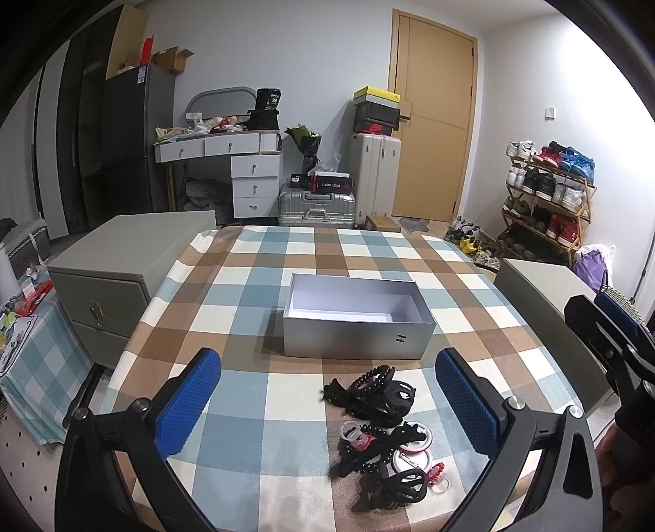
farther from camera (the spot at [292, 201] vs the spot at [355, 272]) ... The spot at [292, 201].
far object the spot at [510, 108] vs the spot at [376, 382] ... The spot at [510, 108].
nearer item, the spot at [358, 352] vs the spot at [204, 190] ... The spot at [358, 352].
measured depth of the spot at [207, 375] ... 9 cm.
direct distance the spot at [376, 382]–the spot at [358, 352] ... 6 cm.
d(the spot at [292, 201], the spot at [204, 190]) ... 83 cm.
